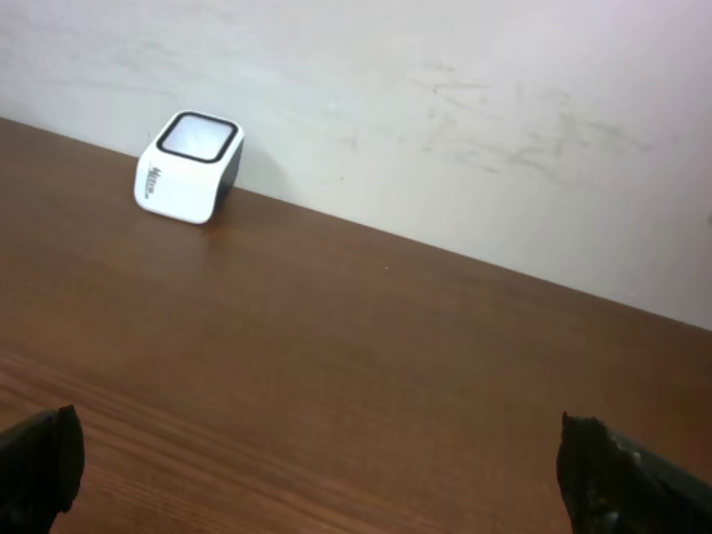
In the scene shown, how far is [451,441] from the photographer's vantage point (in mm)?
346

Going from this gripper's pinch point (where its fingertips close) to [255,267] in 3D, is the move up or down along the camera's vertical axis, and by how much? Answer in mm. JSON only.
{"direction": "up", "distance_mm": 34}

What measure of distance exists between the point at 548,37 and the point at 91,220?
1.679ft

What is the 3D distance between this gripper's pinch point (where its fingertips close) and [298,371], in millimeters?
274

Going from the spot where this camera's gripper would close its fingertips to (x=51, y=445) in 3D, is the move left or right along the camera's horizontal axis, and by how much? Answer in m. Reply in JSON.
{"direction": "left", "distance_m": 0.047}

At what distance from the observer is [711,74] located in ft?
1.722

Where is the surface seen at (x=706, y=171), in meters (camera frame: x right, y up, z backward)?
(0.384, 0.106, -0.566)

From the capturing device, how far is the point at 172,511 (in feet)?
0.793

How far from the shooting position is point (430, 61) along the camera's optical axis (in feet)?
1.790

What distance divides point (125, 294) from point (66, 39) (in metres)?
0.415

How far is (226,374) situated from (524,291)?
1.284 feet

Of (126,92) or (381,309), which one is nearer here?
(381,309)

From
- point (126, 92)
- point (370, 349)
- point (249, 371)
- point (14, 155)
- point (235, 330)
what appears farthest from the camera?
point (126, 92)

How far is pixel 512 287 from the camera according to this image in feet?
1.961

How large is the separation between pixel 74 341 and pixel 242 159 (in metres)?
0.361

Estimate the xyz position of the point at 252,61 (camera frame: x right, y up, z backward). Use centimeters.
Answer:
(-12.4, 24.7, -56.7)

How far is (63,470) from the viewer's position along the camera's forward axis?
88mm

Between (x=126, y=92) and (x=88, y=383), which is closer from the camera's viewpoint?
(x=88, y=383)

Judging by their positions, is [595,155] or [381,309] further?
[595,155]

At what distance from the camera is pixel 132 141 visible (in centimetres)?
63.0

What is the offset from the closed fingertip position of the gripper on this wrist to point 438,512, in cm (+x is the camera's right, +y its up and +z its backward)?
(5.8, -11.2, -19.7)

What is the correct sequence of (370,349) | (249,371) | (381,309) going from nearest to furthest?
1. (249,371)
2. (370,349)
3. (381,309)

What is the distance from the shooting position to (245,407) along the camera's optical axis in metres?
0.317

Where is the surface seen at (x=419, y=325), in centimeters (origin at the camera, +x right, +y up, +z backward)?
(5.8, -5.5, -46.4)

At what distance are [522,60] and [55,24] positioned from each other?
56.8 centimetres

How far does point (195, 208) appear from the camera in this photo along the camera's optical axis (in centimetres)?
50.6

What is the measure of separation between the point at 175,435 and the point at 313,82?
0.436 meters
